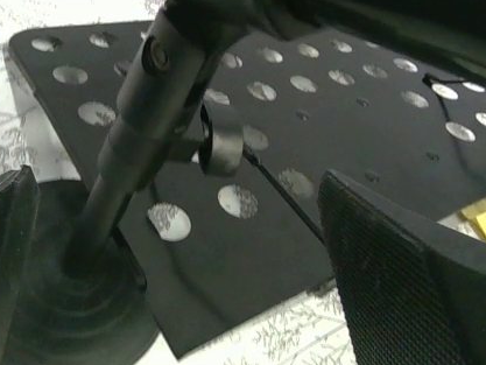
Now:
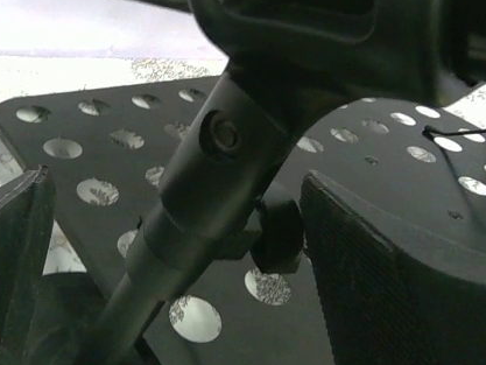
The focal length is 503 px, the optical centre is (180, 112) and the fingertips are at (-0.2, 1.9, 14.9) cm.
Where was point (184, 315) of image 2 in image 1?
[171, 225]
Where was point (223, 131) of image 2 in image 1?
[158, 53]
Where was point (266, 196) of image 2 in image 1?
[208, 113]
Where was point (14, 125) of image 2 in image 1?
[29, 53]
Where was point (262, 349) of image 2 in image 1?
[224, 248]
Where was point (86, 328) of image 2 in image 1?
[77, 221]
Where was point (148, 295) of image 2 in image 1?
[118, 189]
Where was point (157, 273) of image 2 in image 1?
[123, 171]
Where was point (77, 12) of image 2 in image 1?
out of view
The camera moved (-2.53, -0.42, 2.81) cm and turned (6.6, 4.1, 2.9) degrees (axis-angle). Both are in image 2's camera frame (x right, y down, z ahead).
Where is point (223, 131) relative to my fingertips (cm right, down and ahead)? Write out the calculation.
Match in image 1: (158, 53)
Lens distortion: small
Without the rotation = (158, 53) rotated by (-6.6, -4.1, -2.9) degrees = (121, 113)
Shift in x = 121 - 223 = -102 px
Pixels from centre = 121 - 180 = -59 px
Depth = (focal length · move right - pixels from centre · move ahead) / shift = (503 · (-2.53) - (-59) · 2.81) / (-102) = (-1272.59 - (-165.79)) / (-102) = -1106.8 / (-102) = 10.9 cm
Right of the camera = (x - centre x) · depth / focal length = (223 - 180) · 10.9 / 503 = 0.9 cm
Down from the camera = (y - centre y) · depth / focal length = (131 - 112) · 10.9 / 503 = 0.4 cm
From the fingertips = (right, down, depth) - fingertips = (0.9, 0.4, 10.9) - (-0.2, 1.9, 14.9) = (1.1, -1.5, -4.0) cm
Between the fingers? no
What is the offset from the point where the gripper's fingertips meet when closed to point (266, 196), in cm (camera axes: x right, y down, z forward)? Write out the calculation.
Match in image 1: (208, 113)
Lens distortion: small
Without the rotation = (208, 113) rotated by (-6.6, -4.1, -2.9) degrees = (174, 171)
Shift in x = 174 - 266 = -92 px
Pixels from centre = 174 - 180 = -6 px
Depth = (focal length · move right - pixels from centre · move ahead) / shift = (503 · (-2.53) - (-6) · 2.81) / (-92) = (-1272.59 - (-16.86)) / (-92) = -1255.73 / (-92) = 13.6 cm
Right of the camera = (x - centre x) · depth / focal length = (266 - 180) · 13.6 / 503 = 2.3 cm
Down from the camera = (y - centre y) · depth / focal length = (196 - 112) · 13.6 / 503 = 2.3 cm
From the fingertips = (right, down, depth) - fingertips = (2.3, 2.3, 13.6) - (-0.2, 1.9, 14.9) = (2.5, 0.4, -1.3) cm
Between the fingers? maybe
